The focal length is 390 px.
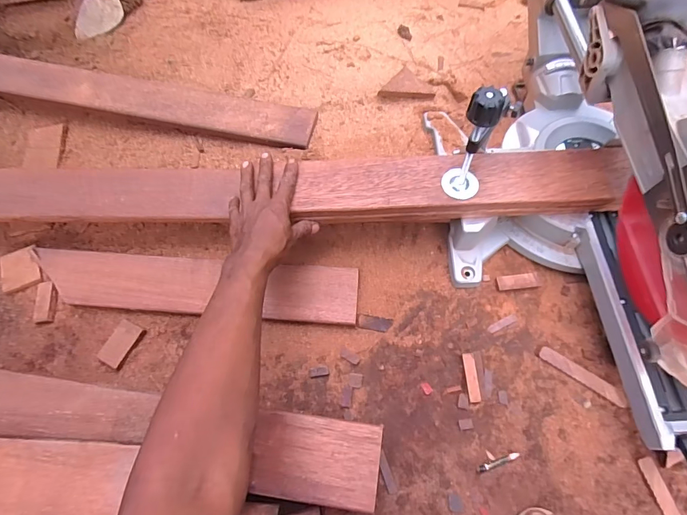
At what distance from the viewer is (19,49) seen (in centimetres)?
83.1

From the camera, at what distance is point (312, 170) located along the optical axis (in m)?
0.562

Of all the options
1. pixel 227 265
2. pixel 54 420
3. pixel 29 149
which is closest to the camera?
pixel 227 265

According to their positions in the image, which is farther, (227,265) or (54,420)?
(54,420)

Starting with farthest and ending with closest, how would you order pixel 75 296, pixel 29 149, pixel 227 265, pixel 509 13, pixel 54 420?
1. pixel 509 13
2. pixel 29 149
3. pixel 75 296
4. pixel 54 420
5. pixel 227 265

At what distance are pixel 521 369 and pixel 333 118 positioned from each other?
0.542 m

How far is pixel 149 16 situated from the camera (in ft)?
2.830

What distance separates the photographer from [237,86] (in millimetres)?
780

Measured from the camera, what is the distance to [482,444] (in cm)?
53.1

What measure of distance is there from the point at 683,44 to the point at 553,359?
1.352ft

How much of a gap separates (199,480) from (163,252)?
436mm

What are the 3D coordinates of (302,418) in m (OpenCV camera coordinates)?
(-0.048, 0.193, 0.481)

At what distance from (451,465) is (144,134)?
768 mm

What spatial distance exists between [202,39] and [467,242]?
2.340 feet

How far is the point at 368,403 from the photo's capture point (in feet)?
1.837

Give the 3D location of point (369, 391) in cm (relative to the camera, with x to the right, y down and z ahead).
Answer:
(3.9, 19.1, 56.5)

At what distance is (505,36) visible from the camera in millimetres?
805

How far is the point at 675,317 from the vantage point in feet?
1.309

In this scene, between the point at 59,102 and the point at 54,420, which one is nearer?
the point at 54,420

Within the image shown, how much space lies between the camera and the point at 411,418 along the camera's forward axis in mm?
550

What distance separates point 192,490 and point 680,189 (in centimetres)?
51.4

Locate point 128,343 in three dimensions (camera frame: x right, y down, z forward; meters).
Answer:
(-0.317, 0.125, 0.596)

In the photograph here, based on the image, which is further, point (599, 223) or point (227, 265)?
point (599, 223)
